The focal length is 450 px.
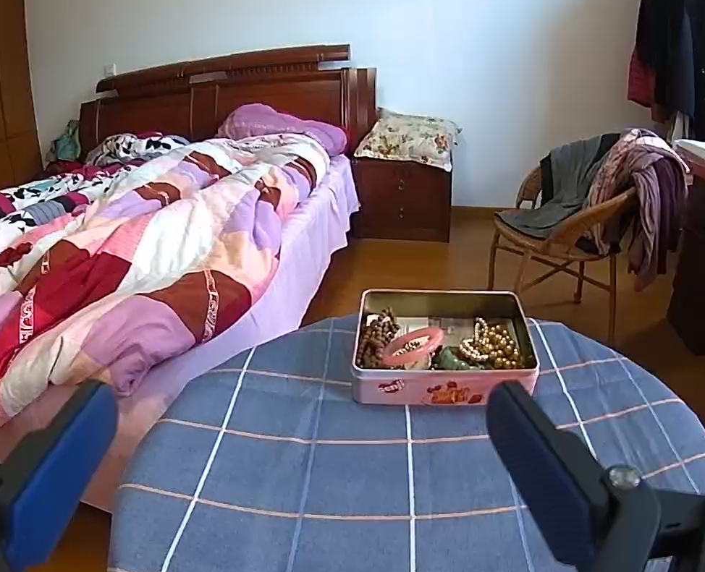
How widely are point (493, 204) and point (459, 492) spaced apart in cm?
245.4

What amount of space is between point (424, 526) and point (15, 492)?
331mm

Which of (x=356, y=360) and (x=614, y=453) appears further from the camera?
(x=356, y=360)

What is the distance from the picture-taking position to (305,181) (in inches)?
63.93

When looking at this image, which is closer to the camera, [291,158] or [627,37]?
[291,158]

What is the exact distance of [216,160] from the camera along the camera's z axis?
1828 millimetres

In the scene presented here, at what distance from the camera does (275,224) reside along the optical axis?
1.159m

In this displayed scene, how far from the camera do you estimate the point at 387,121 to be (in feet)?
7.487

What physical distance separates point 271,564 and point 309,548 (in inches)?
1.30

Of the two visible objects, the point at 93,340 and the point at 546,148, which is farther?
the point at 546,148

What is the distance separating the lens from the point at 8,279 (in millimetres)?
848

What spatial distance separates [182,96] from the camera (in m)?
2.395

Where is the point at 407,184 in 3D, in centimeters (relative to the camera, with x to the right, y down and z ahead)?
(28.9, -52.3, 224.7)

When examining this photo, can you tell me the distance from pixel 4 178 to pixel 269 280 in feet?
9.575

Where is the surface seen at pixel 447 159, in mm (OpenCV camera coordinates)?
(493, -631, 2151)

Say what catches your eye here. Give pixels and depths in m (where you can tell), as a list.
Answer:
- pink bangle (412, 344)
- blue checked cloth (384, 523): 0.327 m
- patchwork quilt (109, 264): 0.888 m
- pink tin box (444, 386): 0.442 m

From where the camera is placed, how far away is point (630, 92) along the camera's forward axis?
1.909 metres

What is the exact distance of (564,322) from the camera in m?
1.625
